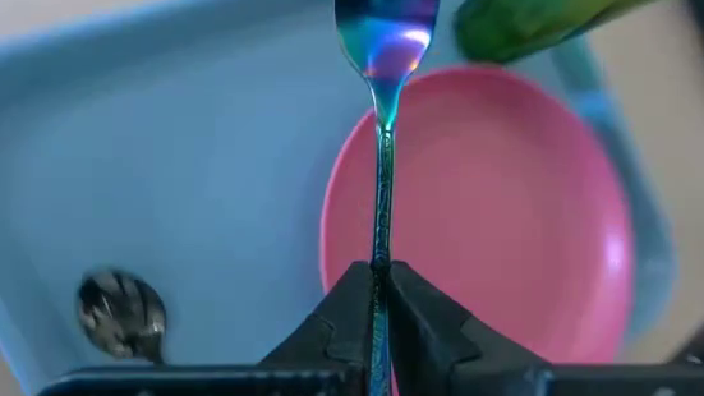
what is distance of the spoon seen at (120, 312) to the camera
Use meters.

approximately 0.220 m

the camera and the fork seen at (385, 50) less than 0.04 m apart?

no

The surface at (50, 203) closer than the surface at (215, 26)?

yes

